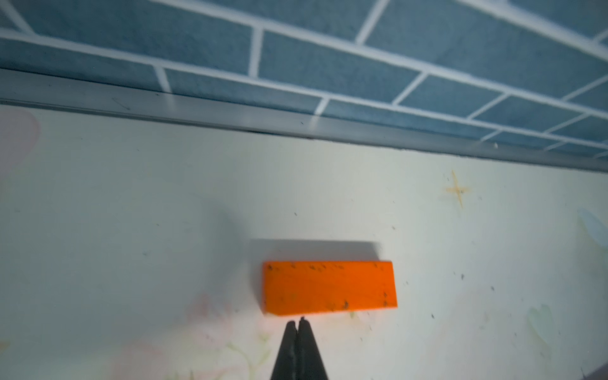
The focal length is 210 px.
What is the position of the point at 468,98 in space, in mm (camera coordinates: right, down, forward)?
(148, -84, 185)

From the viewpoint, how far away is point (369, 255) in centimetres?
15.9

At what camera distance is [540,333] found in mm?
188

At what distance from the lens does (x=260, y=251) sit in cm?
13.7

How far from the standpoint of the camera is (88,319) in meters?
0.107

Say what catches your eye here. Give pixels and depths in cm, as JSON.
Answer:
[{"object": "orange block", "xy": [329, 288], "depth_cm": 13.2}]

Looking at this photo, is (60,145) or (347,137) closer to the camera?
(60,145)

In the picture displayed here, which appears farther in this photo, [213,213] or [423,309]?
[423,309]

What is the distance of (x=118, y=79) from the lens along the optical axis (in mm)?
149

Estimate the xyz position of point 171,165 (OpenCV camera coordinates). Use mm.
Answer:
(-80, -22, 136)

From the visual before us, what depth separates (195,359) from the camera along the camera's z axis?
11.5cm

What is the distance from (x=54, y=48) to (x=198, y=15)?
0.092m

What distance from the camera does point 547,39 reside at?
0.453 feet

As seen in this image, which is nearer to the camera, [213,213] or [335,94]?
[213,213]

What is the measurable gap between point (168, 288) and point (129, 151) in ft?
0.268

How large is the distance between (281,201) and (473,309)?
0.177 m

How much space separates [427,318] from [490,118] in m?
0.193

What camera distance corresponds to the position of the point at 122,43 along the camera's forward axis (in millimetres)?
127
